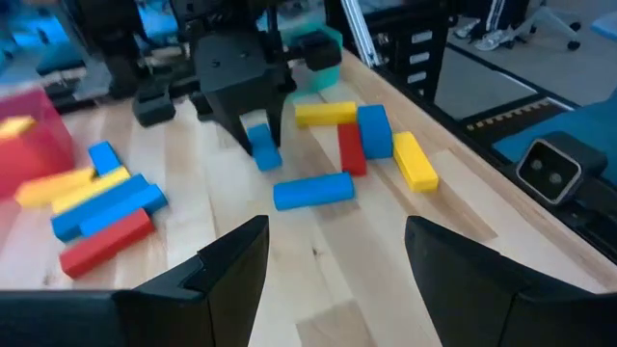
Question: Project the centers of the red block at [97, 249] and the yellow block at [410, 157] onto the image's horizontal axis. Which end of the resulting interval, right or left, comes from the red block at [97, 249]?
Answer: left

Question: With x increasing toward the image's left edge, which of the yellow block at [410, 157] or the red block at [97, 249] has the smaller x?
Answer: the yellow block

